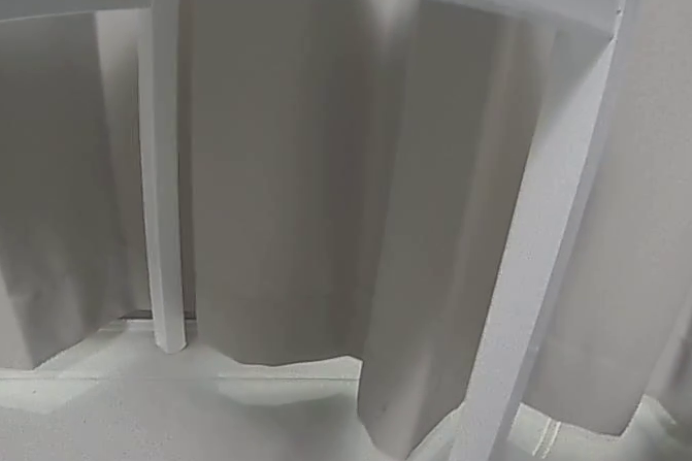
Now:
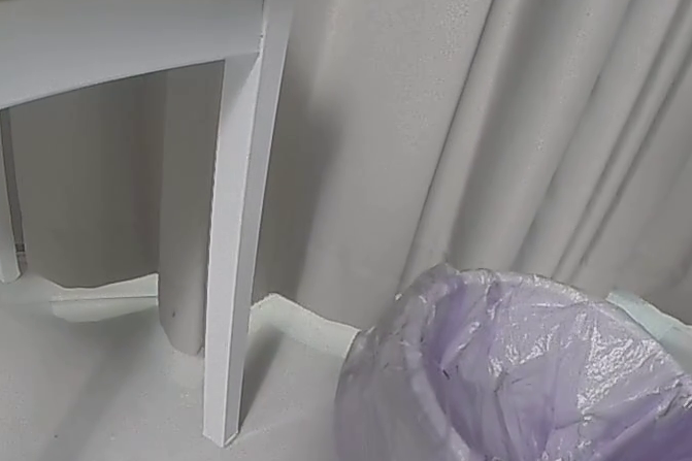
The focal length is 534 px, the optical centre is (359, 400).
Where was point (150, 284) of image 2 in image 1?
[346, 366]
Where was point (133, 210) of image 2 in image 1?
[332, 276]
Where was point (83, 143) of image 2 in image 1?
[280, 191]
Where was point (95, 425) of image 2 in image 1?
out of view
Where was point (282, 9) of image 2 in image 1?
out of view
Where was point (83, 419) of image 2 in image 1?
out of view
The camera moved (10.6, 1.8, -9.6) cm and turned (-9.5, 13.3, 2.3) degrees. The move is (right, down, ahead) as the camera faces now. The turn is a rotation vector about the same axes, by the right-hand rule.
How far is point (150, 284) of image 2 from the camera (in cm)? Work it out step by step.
Match in image 1: (346, 366)
Lens distortion: too large to triangulate
Estimated depth: about 63.4 cm
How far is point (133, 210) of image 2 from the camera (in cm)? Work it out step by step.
Match in image 1: (332, 276)
Lens distortion: too large to triangulate
Estimated depth: about 53.7 cm
